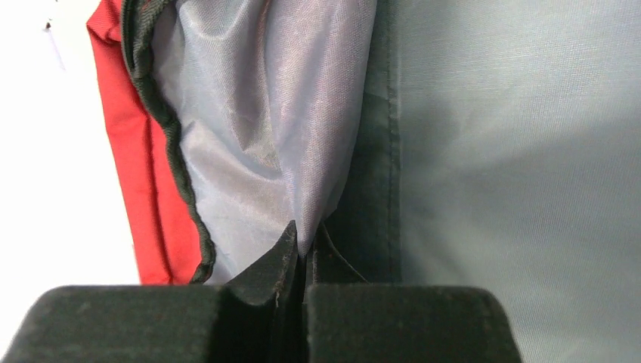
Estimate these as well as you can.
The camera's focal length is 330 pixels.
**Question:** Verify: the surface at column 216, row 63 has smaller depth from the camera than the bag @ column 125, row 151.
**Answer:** yes

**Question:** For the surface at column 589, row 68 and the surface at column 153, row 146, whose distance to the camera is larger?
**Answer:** surface at column 153, row 146

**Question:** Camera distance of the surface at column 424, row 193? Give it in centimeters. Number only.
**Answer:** 16

